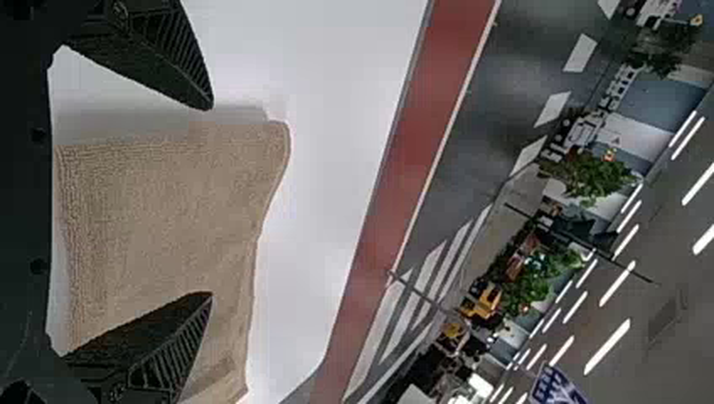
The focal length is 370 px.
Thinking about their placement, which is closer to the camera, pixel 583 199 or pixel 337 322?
pixel 337 322

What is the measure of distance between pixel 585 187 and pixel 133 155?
9102 mm

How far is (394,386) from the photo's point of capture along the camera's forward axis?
27.770 ft

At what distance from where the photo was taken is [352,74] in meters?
0.41

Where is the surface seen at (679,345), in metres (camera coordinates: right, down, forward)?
(3.498, 1.581, 3.925)

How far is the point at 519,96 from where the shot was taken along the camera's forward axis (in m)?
4.37

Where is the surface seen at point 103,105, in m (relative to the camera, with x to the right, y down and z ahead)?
(-0.168, -0.063, 0.239)

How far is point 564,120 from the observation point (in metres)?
8.49

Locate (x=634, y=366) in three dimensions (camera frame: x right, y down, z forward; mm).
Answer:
(3584, 2148, 4675)

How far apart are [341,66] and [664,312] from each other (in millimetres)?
6214

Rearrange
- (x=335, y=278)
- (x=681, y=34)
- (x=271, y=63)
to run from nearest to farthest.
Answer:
(x=271, y=63)
(x=335, y=278)
(x=681, y=34)

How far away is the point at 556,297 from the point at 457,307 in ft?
21.21

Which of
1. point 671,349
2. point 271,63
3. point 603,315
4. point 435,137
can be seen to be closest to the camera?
point 271,63

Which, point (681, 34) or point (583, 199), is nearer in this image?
point (583, 199)

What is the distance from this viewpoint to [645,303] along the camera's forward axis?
218.86 inches

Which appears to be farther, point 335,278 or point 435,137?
point 435,137

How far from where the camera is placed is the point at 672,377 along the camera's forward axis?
12.114 feet

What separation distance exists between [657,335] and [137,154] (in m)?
6.08

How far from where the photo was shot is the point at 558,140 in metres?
8.48

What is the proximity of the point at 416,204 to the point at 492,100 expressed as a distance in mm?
1331

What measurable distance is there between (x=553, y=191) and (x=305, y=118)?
9.08 metres

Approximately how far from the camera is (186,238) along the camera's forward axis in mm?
340

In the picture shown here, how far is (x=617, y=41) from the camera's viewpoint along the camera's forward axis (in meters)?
8.72
